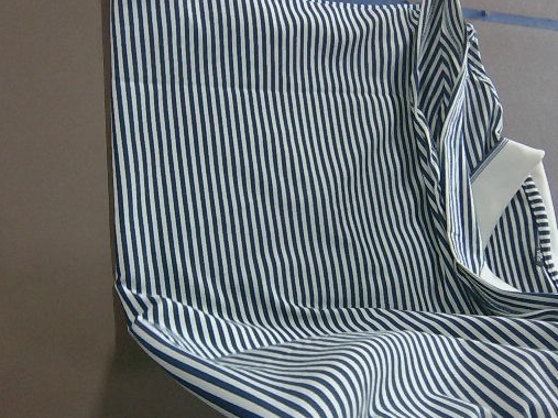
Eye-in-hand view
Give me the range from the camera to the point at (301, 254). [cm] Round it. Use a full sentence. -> The distance between the lens and the point at (301, 254) is 35 cm.
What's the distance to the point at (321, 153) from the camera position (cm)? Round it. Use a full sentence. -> The point at (321, 153) sits 37 cm from the camera.
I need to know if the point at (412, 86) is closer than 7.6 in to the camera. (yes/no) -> no
